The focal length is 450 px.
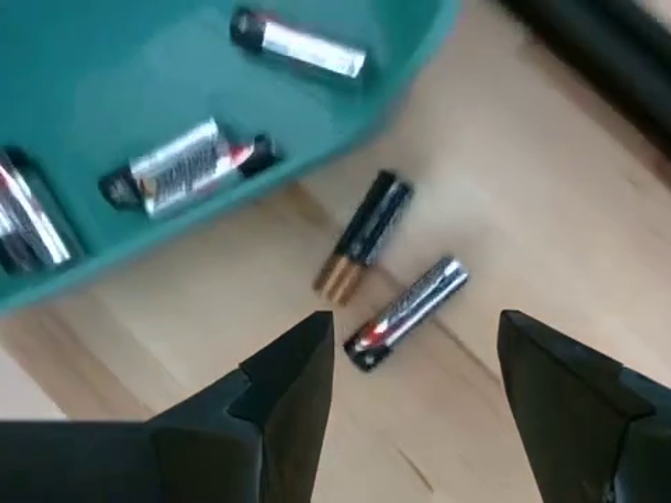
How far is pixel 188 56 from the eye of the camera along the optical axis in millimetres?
172

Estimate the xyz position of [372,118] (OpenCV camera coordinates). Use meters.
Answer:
(0.013, -0.046, 0.156)

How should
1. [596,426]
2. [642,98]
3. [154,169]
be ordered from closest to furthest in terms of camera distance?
[596,426]
[642,98]
[154,169]

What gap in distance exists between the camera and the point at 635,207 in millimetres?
144

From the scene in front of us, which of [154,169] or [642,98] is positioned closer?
[642,98]

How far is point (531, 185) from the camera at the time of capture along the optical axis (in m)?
0.15

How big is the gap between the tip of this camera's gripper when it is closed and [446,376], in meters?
0.06

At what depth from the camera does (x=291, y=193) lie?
167mm

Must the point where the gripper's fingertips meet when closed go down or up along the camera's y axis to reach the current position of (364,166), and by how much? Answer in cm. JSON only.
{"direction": "up", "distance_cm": 4.9}

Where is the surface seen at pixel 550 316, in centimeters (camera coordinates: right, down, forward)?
(7.4, 2.2, 15.0)

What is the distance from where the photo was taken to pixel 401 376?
160 millimetres

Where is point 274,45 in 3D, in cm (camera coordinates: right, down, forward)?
(-2.0, -7.0, 15.6)

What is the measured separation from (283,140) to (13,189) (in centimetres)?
10.4

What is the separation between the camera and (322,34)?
0.16 m

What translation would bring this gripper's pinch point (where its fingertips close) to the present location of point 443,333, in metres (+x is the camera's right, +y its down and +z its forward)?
(0.019, 0.010, 0.049)

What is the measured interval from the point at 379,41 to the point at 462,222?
69 mm

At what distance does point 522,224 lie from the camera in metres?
0.15

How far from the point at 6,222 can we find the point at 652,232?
0.763 ft

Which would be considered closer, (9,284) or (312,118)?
(312,118)

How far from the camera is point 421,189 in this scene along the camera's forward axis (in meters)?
0.16

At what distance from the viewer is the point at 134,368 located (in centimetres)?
18.0

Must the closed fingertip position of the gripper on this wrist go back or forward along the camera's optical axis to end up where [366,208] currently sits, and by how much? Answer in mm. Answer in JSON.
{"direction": "forward", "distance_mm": 45}

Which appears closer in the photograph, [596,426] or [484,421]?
[596,426]

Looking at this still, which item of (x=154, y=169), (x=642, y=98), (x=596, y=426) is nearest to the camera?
(x=596, y=426)

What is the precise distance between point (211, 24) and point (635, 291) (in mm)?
177

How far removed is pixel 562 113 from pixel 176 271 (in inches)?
5.92

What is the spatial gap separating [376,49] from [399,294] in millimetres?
85
